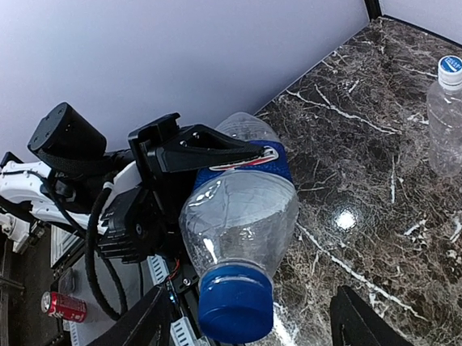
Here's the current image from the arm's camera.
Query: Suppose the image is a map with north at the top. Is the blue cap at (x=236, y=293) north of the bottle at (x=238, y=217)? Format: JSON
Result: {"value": "no"}
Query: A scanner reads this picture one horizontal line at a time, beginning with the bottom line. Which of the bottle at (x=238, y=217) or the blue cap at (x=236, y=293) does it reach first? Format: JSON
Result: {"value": "the blue cap"}
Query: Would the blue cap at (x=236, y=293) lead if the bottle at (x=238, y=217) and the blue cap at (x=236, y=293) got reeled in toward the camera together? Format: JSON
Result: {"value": "yes"}
